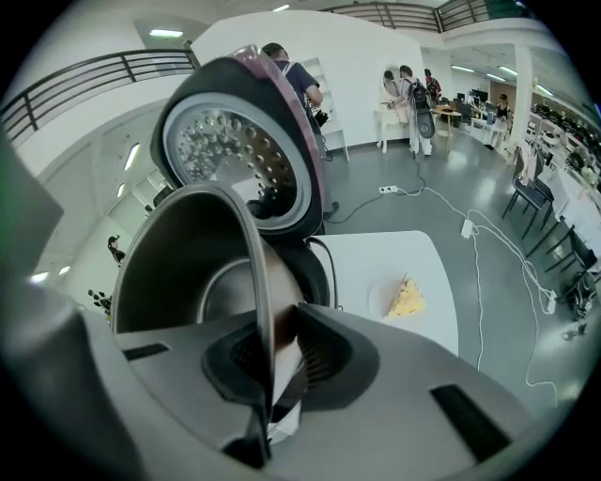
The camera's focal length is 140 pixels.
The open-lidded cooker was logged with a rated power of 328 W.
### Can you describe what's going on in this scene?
A gripper is holding a metal pot in front of what looks like a rice cooker with its lid open, beside a white table. Behind it is a large indoor space with a grey floor, white walls and an upper level with railings. Several people are standing around in the background, and white cables run across the floor.

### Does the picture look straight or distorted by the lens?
Strongly distorted, like a fisheye view

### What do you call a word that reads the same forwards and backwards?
A palindrome

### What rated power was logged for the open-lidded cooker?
328 W

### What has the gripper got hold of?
The rim of a metal pot

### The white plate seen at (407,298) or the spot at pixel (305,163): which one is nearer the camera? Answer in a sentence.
Between the spot at pixel (305,163) and the white plate seen at (407,298), the nearer to the camera turns out to be the spot at pixel (305,163).

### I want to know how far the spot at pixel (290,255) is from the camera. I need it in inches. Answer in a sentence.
Seen from the camera, the spot at pixel (290,255) lies at a depth of 10 in.

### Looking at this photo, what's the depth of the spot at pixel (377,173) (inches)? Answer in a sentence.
The picture puts the spot at pixel (377,173) at a depth of 73 in.

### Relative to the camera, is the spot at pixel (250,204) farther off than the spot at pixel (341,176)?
no

